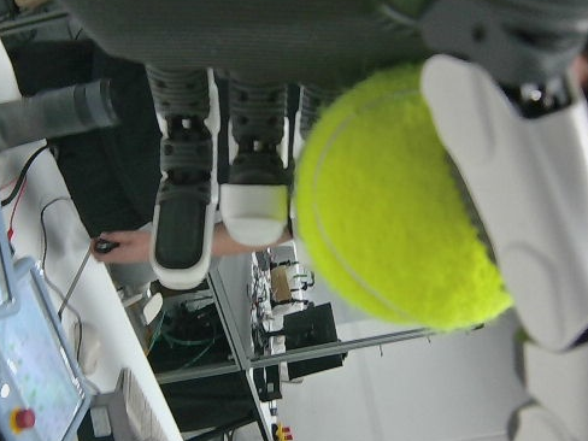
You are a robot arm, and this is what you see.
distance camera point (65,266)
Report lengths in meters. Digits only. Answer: 0.96
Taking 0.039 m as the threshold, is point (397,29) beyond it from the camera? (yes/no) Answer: yes
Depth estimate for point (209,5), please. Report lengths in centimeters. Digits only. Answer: 9
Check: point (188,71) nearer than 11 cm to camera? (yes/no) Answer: no
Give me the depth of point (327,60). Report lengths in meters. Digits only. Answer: 0.10
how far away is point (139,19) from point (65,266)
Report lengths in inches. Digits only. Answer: 38
